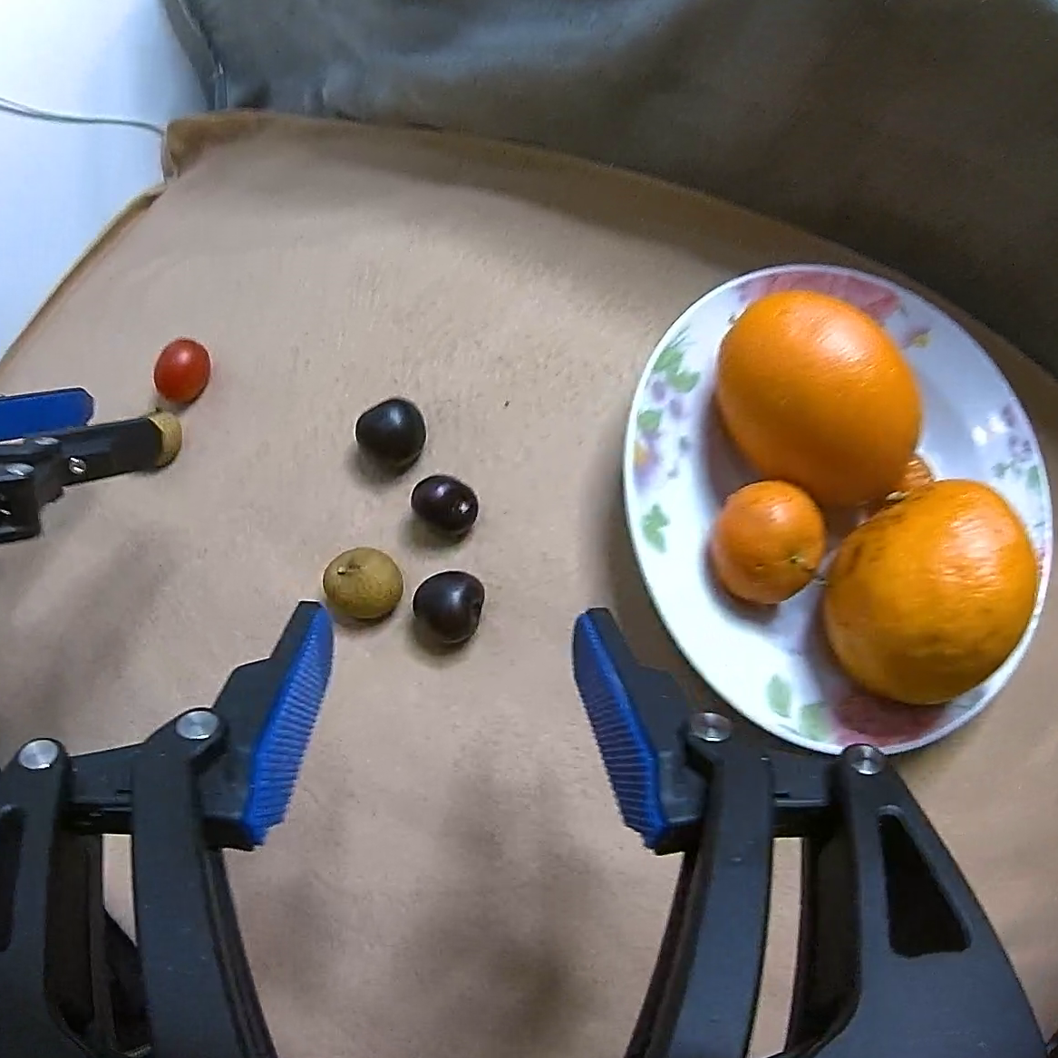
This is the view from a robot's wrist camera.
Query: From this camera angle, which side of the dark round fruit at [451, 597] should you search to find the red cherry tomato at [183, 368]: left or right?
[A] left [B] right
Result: A
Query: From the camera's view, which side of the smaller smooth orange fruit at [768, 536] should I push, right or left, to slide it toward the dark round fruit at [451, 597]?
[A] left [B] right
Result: B
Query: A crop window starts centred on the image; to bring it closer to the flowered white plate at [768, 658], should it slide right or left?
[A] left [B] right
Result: B
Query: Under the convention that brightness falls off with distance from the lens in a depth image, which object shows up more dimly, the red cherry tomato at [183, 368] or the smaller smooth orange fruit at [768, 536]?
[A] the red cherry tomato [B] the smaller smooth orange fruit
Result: A
